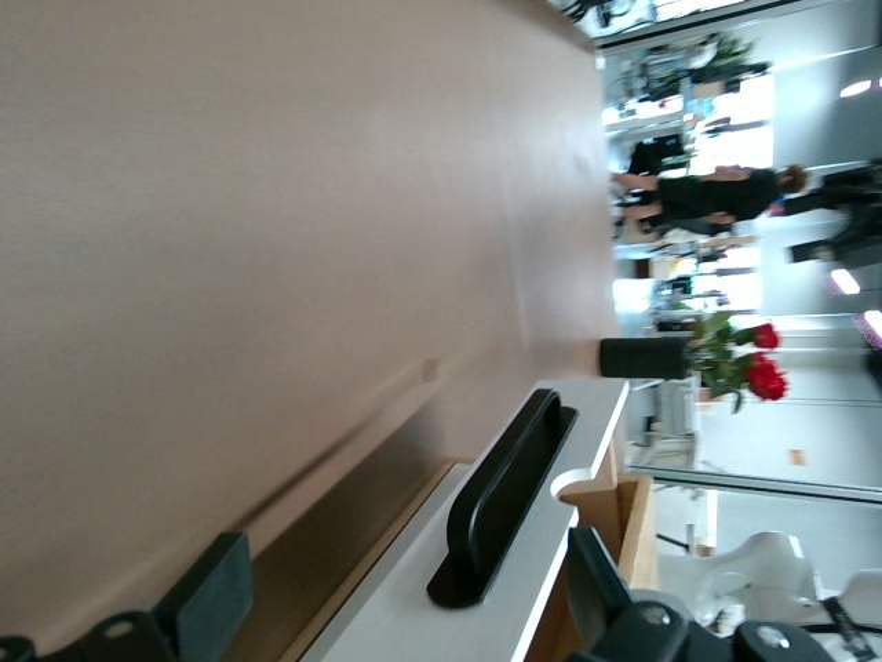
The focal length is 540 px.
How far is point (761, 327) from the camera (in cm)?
115.6
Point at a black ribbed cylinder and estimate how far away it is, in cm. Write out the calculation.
Position in the image: (623, 357)
Edge pixels: (598, 357), (686, 357)
Size in the image = 686 - 598 = 88 px
True size ≈ 18.5 cm
Distance = focal length × true size / size in the image = 540 × 18.5 / 88 = 113.5 cm
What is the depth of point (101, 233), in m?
0.258
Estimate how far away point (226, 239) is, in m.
0.323
